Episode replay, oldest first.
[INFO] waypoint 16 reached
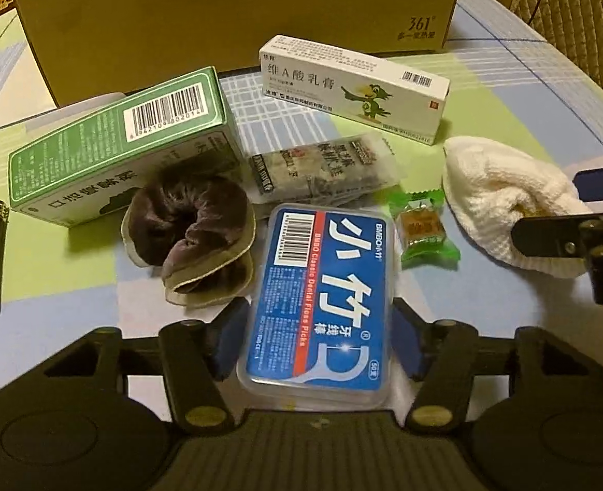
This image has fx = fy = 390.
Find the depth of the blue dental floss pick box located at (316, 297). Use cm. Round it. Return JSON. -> {"answer_cm": 14}
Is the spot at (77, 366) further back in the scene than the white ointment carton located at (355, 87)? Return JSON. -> {"answer": false}
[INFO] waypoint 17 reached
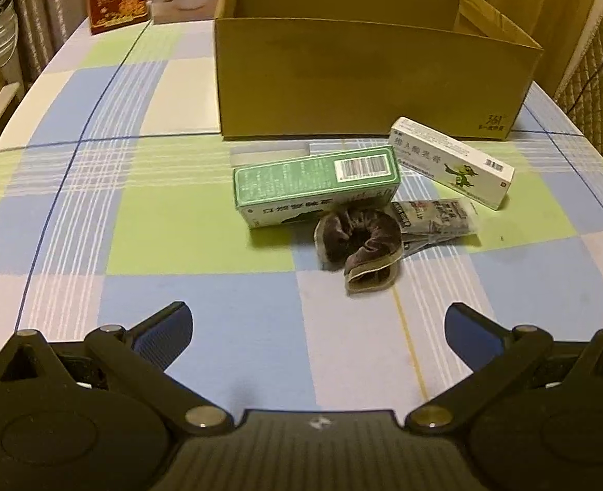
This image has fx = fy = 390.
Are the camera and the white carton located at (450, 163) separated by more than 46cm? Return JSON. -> {"answer": false}
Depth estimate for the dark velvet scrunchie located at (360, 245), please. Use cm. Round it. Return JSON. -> {"answer_cm": 28}
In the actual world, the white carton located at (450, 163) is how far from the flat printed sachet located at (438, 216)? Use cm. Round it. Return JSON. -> {"answer_cm": 7}
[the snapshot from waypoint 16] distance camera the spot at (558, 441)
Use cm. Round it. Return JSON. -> {"answer_cm": 5}
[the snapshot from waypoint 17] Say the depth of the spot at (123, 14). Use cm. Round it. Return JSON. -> {"answer_cm": 51}
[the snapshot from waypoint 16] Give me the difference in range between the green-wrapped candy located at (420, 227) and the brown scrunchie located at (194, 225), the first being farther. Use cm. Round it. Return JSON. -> {"answer_cm": 3}
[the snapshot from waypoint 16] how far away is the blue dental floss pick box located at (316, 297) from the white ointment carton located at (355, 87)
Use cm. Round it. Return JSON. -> {"answer_cm": 14}
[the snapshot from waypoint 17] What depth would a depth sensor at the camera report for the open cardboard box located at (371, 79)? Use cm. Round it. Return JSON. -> {"answer_cm": 33}
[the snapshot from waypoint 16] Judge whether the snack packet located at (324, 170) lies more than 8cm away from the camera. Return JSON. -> {"answer": true}
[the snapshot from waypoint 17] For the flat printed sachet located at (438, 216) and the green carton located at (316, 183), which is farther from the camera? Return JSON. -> {"answer": "flat printed sachet"}
